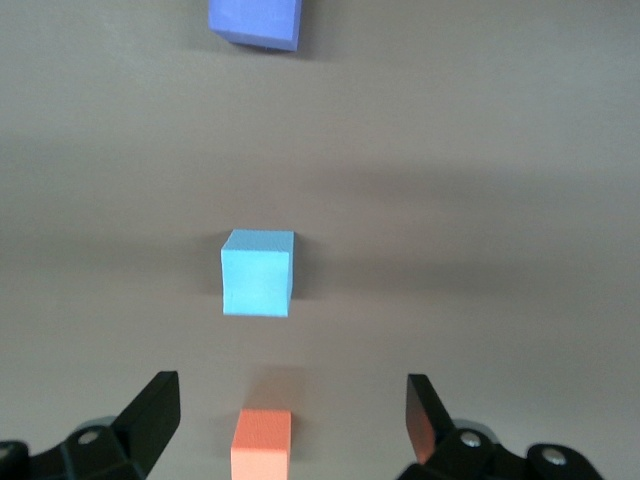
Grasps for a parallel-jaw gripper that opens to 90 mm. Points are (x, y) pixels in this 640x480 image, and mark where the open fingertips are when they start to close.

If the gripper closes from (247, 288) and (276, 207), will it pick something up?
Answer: No

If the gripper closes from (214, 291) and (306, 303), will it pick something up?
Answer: Yes

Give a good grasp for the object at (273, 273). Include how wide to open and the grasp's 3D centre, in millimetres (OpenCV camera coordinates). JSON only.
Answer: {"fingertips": [[219, 268], [301, 272]], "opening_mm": 77, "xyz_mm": [-59, 27, 366]}

